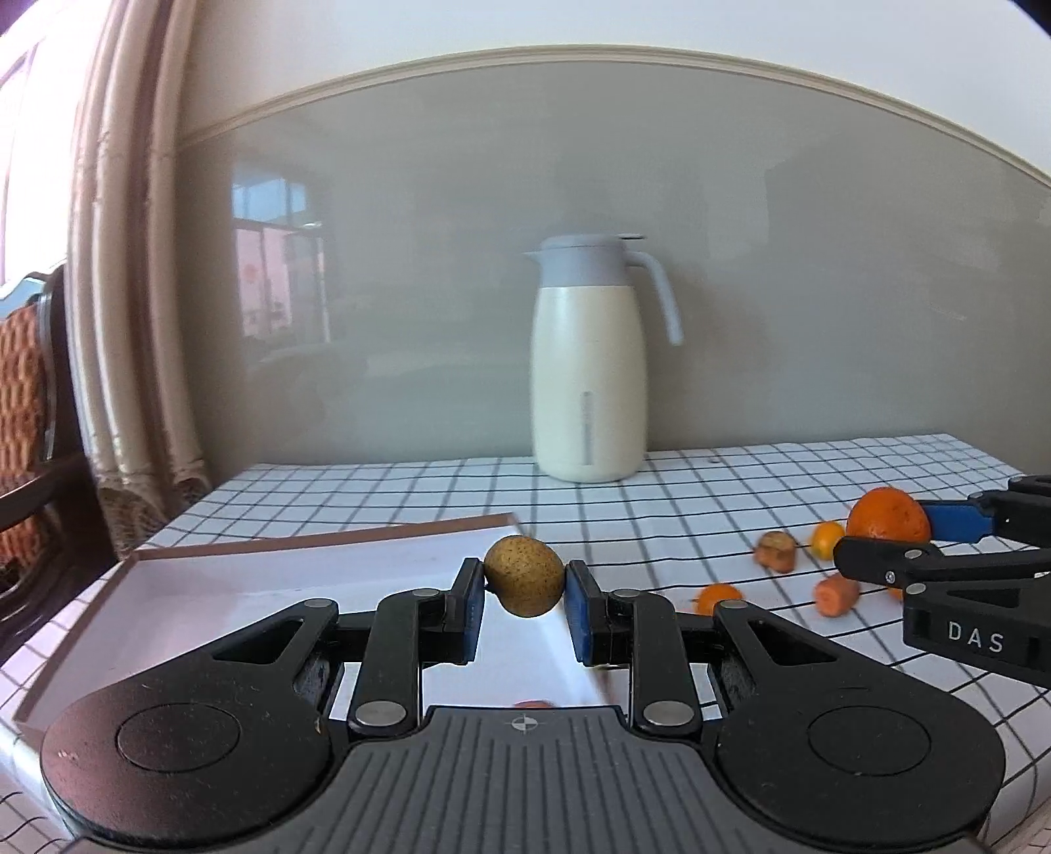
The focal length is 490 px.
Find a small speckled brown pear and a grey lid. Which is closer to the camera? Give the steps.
Small speckled brown pear: at (524, 575), depth ≈ 14.3 cm
Grey lid: at (582, 242), depth ≈ 48.7 cm
Depths: 14.3 < 48.7
Answer: small speckled brown pear
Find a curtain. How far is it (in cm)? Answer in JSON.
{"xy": [132, 316], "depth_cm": 52.4}
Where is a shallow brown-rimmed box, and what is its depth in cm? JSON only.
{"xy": [318, 571], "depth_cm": 35.7}
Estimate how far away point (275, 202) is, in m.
0.579
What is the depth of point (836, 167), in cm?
52.9
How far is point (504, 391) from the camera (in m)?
0.651
